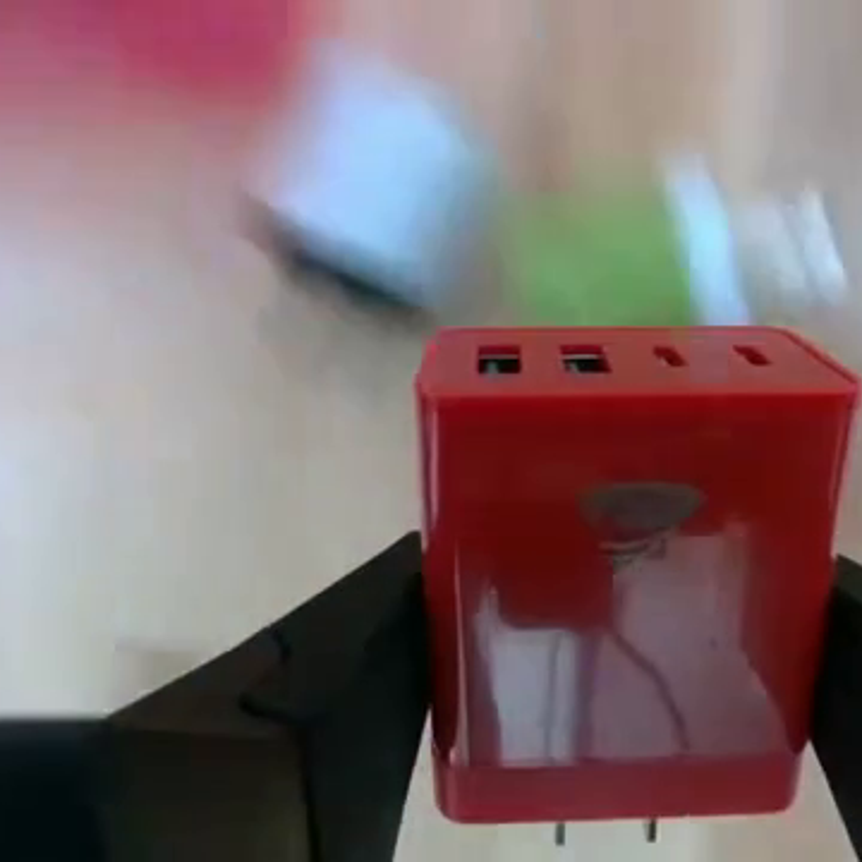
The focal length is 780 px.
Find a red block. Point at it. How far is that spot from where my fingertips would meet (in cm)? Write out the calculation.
Where the fingertips would meet: pixel (614, 567), depth ≈ 10.9 cm
Red block: pixel (633, 575), depth ≈ 8.1 cm
Forward = object depth - fingertip depth = 8.1 - 10.9 = -2.8 cm
Right of the fingertips ≈ -0.1 cm
Down from the fingertips ≈ -0.4 cm
Straight-line distance = √(forward² + right² + down²) = √((-2.8)² + (-0.1)² + (-0.4)²) = 2.8 cm
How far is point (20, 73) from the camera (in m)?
0.167
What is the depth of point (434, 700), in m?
0.087
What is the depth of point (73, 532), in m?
0.178
